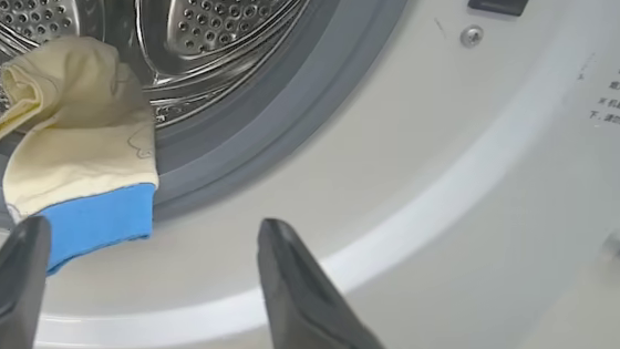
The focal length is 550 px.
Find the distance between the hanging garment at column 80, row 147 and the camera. 0.266m
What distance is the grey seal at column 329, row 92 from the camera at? 0.257m
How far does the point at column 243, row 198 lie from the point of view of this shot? 0.291m
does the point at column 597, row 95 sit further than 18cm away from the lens yes
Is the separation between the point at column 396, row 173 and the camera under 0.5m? yes
